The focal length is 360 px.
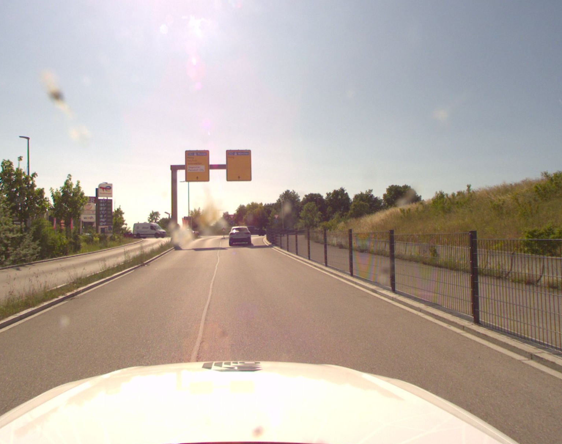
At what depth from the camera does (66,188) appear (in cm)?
2351

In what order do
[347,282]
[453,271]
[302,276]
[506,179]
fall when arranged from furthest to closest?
[506,179], [453,271], [302,276], [347,282]

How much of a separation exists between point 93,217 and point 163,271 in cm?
2456

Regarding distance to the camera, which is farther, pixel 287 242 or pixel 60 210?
pixel 60 210

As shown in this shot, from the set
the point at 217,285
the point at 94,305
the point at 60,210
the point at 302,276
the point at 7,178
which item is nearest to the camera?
the point at 94,305

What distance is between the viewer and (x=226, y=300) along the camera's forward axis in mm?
7435

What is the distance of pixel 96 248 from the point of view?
2493cm

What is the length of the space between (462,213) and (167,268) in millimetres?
19290

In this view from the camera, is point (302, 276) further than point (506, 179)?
No

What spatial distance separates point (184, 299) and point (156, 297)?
0.73 m

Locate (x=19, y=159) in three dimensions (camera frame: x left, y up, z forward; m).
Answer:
(13.82, 3.29, 16.87)

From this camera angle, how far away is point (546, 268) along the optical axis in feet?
33.7

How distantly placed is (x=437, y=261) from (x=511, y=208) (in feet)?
31.3

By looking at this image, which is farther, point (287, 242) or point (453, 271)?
point (287, 242)

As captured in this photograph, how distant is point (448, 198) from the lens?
30417mm

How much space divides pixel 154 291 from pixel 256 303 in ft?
10.3

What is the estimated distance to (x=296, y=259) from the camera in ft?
53.3

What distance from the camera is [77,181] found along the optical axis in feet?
78.9

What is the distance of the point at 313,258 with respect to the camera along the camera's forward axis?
16.6 metres

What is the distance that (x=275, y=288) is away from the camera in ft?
28.9

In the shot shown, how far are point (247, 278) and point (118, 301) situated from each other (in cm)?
422

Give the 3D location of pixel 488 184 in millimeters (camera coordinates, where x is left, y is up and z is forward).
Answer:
(-14286, 2631, 27818)

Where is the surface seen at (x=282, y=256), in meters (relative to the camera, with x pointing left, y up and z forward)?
(0.10, -1.72, 18.06)
